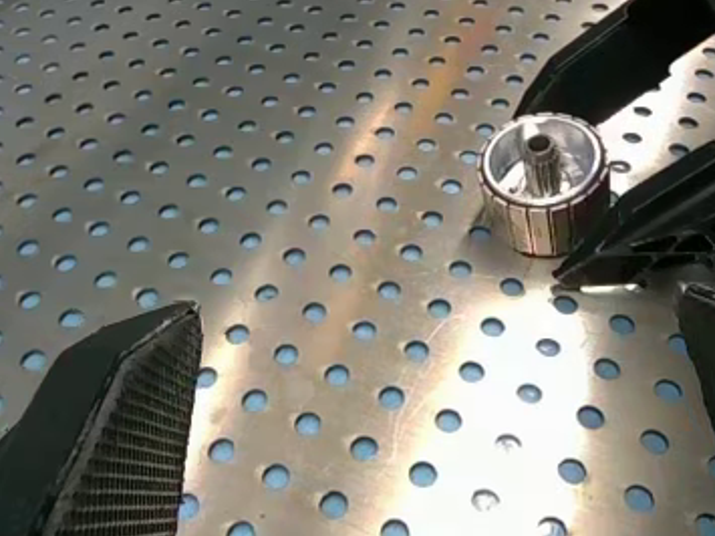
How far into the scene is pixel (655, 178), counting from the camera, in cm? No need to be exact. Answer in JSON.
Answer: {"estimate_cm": 20}
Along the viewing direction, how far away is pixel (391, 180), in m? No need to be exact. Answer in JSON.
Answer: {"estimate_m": 0.24}
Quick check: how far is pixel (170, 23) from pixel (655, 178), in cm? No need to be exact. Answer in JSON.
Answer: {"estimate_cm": 20}
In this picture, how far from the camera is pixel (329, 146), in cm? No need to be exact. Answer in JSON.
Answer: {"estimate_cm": 26}
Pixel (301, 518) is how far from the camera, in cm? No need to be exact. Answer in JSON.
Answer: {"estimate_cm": 18}
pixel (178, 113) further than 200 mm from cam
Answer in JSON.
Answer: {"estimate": true}
